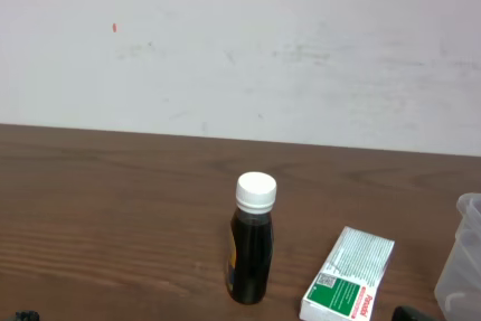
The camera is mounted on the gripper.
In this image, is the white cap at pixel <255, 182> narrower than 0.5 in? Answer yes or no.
No.
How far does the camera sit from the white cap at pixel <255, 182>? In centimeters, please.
26.9 cm.
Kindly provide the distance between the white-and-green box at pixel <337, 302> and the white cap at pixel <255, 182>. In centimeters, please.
11.5 cm.
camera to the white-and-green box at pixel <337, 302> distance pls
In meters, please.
0.284 m.
